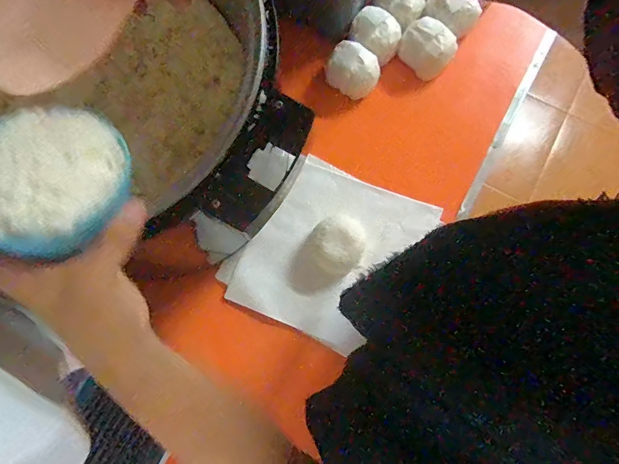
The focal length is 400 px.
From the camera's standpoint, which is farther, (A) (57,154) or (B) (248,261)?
(B) (248,261)

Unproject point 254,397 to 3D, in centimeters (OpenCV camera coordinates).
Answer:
(-7.9, 23.6, 57.1)

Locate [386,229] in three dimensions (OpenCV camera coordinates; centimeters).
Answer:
(12.3, -0.5, 64.1)

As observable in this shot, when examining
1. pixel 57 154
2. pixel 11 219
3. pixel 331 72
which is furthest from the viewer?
pixel 331 72

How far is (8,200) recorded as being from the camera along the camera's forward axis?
0.630 ft

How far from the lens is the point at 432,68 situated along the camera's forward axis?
667 millimetres

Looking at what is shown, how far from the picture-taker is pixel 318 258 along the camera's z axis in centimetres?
61.2

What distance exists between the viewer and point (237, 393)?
1.858 ft

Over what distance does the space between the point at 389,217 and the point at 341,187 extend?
0.293 feet

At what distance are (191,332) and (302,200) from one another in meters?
0.265

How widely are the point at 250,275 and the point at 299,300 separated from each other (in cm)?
8.5

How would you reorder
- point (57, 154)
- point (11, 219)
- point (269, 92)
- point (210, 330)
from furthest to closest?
point (210, 330), point (269, 92), point (57, 154), point (11, 219)

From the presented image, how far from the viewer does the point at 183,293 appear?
58.8cm

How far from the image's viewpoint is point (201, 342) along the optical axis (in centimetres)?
58.0

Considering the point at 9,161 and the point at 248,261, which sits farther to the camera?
the point at 248,261

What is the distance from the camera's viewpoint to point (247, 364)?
1.927 ft

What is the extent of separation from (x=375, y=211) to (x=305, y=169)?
130mm

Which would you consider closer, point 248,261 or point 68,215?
point 68,215

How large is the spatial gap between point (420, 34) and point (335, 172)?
0.256 m

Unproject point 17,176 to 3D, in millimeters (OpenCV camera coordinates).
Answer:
(-150, -28, 199)

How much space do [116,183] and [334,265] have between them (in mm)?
426

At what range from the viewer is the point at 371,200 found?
642 millimetres

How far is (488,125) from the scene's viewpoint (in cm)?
69.4
